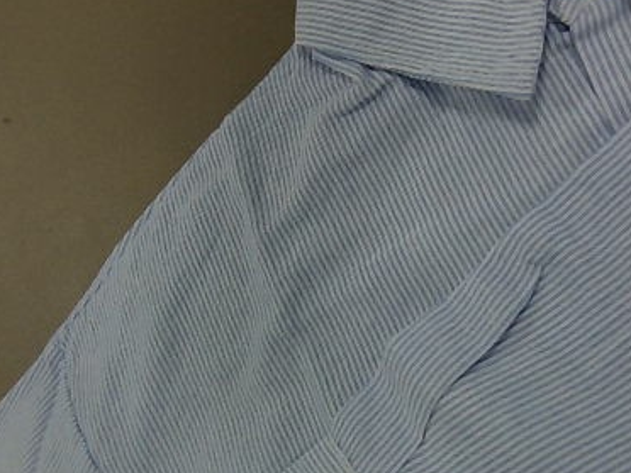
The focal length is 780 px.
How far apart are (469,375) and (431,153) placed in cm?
8.4

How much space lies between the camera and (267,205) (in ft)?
1.055

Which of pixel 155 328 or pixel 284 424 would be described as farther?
pixel 155 328

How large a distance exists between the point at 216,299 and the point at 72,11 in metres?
0.181

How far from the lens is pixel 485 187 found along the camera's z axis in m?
0.275

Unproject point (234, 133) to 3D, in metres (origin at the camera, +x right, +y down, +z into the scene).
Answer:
(-0.034, -0.043, 0.339)

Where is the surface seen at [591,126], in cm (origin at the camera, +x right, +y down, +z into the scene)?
(9.2, -3.7, 25.9)

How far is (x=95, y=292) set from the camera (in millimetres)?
371

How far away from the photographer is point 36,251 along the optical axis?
0.399m

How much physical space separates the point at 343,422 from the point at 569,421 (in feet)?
0.276

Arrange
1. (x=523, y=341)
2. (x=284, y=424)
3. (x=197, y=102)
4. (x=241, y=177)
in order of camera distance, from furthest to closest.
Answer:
(x=197, y=102) → (x=241, y=177) → (x=284, y=424) → (x=523, y=341)

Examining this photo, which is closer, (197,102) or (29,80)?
(197,102)

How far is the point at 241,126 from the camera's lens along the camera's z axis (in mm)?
340

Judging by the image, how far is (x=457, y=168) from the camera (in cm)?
28.4

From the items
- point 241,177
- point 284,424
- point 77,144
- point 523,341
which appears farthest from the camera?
point 77,144

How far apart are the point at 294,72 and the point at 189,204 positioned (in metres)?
0.072

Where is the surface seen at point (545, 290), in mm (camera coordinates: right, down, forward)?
(77, 18, 257)

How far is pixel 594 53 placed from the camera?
0.263 meters

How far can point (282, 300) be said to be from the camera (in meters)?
0.308

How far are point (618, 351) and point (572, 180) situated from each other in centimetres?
5.9

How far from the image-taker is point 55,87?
0.412 m

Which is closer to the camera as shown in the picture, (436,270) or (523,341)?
(523,341)

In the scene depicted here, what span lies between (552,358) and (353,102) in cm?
12.2
